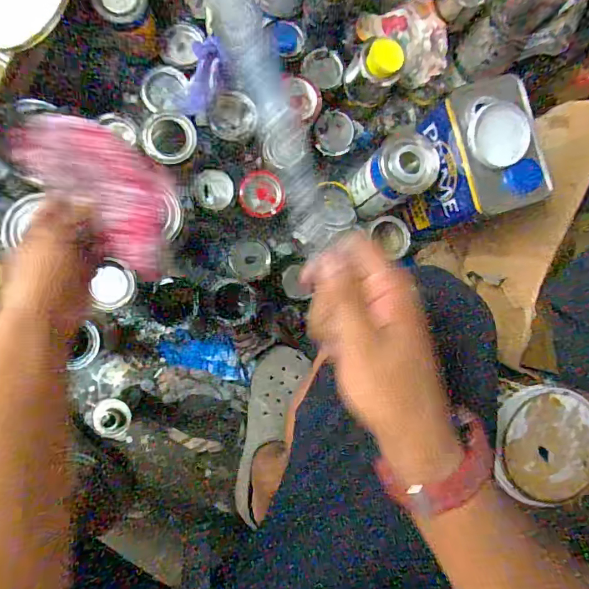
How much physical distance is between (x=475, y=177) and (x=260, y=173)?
31.2 cm

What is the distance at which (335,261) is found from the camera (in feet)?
0.893

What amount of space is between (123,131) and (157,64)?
112mm

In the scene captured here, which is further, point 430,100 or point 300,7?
point 430,100

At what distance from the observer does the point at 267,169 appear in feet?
2.224

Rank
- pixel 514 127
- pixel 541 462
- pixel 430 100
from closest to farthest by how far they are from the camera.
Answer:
pixel 514 127 → pixel 541 462 → pixel 430 100

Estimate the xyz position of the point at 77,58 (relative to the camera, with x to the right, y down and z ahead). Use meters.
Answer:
(-0.298, -0.324, 0.600)

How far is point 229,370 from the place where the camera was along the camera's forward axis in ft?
2.371

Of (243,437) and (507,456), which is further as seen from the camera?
(243,437)

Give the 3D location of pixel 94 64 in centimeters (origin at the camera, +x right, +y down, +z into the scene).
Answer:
(-28.2, -32.3, 61.3)

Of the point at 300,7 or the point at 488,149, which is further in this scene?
the point at 300,7

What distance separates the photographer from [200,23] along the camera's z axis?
65.2 centimetres

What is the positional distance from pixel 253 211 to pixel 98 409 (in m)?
0.366

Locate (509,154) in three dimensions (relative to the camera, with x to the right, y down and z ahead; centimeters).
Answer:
(25.9, -16.8, 52.5)

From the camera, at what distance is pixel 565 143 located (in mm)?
666

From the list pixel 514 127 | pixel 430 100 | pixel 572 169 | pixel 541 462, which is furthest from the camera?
pixel 430 100

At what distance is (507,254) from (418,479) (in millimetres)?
494

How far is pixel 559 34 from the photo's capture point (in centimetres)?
62.2

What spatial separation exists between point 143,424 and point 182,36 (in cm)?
60.1

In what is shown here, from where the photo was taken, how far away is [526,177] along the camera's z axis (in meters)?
0.542

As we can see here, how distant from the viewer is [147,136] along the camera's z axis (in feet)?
1.955

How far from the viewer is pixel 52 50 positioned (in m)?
0.578

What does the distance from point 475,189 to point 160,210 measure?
1.384ft
